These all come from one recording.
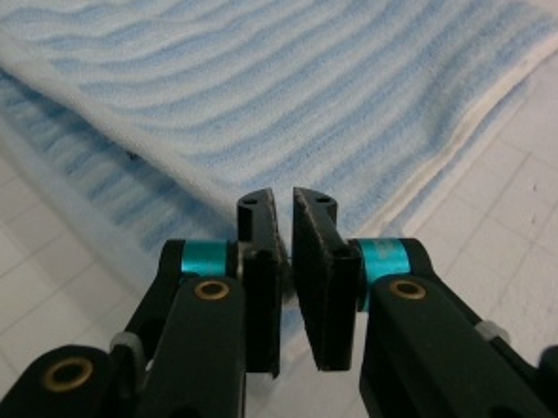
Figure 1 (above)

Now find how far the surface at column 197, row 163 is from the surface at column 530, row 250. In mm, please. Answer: 138 millimetres
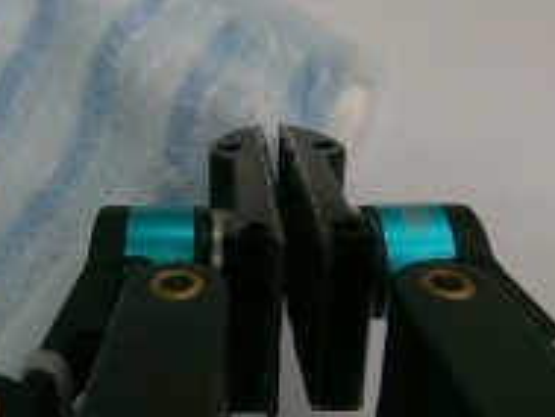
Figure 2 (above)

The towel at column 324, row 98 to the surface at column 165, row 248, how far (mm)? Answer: 63 millimetres
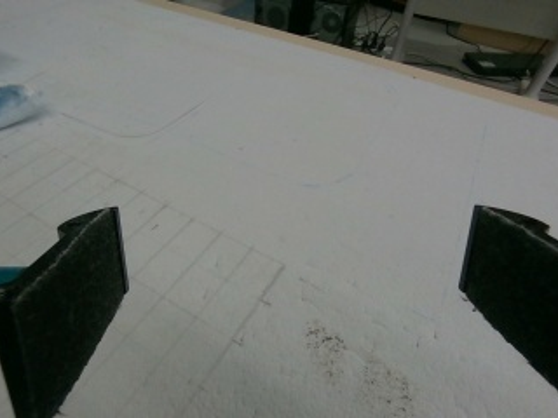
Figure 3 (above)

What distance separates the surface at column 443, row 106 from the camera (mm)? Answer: 327 millimetres
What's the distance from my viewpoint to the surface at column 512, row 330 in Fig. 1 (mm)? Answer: 149 millimetres
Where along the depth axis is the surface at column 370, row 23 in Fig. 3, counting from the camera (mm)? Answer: 2158 millimetres
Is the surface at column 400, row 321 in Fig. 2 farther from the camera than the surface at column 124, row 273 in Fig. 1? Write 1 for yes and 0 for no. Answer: 0
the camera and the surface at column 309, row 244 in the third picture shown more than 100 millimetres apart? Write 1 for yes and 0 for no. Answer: 1
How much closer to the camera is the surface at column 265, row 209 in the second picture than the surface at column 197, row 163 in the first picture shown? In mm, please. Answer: 94 millimetres
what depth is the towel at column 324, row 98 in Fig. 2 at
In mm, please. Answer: 131 millimetres
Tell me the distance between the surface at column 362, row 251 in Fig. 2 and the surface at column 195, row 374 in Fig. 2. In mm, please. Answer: 28 millimetres
